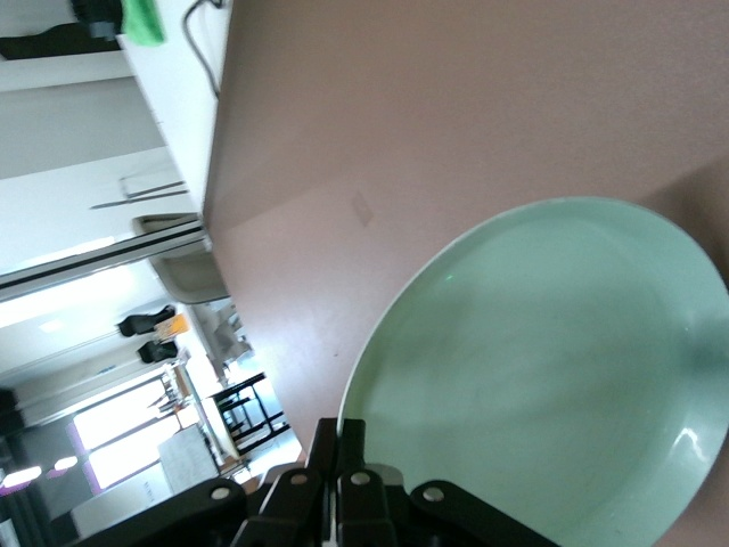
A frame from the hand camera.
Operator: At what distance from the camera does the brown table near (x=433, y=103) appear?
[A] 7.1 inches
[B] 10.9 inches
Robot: [B] 10.9 inches
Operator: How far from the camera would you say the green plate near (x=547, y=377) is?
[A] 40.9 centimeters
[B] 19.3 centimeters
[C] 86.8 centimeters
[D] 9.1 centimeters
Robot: [B] 19.3 centimeters
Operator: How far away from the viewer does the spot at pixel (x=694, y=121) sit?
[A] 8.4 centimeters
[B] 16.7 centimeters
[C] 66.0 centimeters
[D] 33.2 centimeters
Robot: [B] 16.7 centimeters
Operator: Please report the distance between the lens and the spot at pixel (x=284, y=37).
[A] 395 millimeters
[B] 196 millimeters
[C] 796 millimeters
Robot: [A] 395 millimeters
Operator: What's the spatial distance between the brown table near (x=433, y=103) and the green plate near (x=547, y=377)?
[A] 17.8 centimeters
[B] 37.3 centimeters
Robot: [A] 17.8 centimeters
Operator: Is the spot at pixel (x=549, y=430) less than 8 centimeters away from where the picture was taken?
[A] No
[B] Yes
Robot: [A] No
